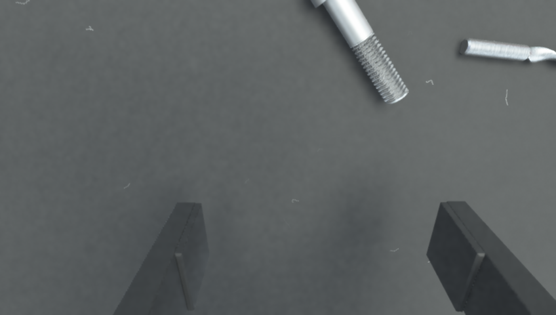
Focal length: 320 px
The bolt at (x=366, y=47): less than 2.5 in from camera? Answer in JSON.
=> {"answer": false}
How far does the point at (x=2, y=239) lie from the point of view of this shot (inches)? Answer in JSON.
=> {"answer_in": 5.1}
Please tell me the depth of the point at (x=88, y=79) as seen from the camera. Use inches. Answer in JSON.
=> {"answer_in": 4.7}
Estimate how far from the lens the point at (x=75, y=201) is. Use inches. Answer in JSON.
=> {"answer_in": 5.1}
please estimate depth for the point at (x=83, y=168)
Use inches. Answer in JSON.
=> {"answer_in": 5.0}
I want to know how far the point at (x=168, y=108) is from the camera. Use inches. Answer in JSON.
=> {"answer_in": 4.9}
